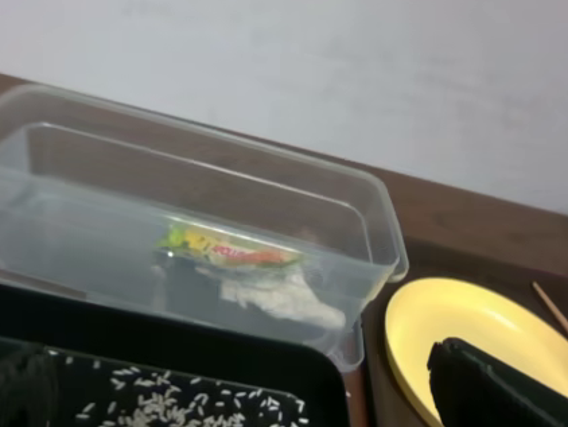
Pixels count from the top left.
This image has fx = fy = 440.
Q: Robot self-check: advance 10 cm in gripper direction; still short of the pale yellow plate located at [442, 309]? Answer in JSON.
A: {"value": true}
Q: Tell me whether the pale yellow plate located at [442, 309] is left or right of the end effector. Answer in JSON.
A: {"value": "right"}
